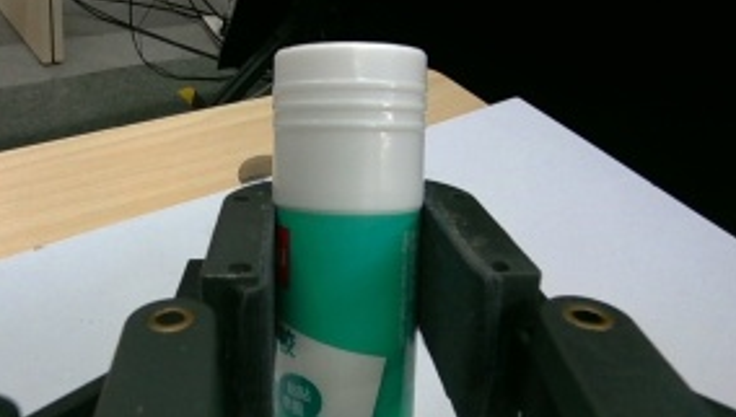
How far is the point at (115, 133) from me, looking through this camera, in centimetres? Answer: Approximately 34.4 centimetres.
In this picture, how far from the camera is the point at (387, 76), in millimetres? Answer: Approximately 79 millimetres.
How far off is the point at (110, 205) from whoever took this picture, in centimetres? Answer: Approximately 29.5 centimetres.
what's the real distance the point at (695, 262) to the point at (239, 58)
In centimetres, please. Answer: Approximately 121.4 centimetres.
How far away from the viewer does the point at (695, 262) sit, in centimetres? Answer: Approximately 38.6 centimetres.
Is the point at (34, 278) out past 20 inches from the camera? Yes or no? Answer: No.
